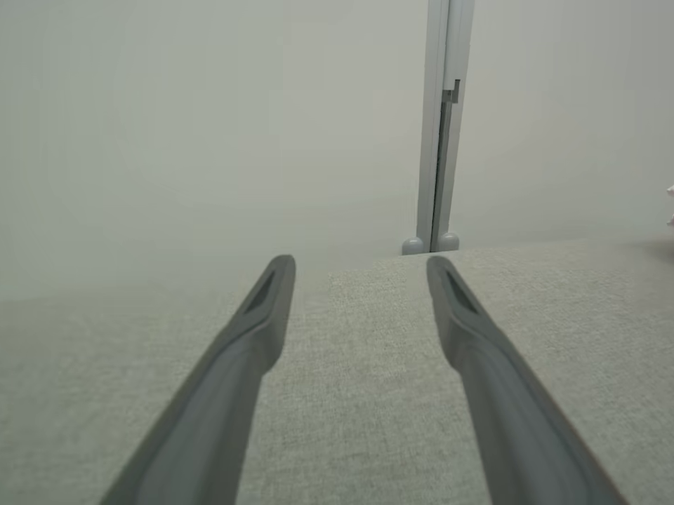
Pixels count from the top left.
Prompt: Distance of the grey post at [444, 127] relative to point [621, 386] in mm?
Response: 463 mm.

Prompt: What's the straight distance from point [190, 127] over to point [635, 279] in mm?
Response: 541 mm.

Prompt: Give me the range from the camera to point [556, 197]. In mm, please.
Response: 605 mm.

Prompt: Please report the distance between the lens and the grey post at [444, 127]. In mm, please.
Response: 535 mm.

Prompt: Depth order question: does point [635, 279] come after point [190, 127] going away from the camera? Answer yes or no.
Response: No.

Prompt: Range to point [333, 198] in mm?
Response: 561 mm.

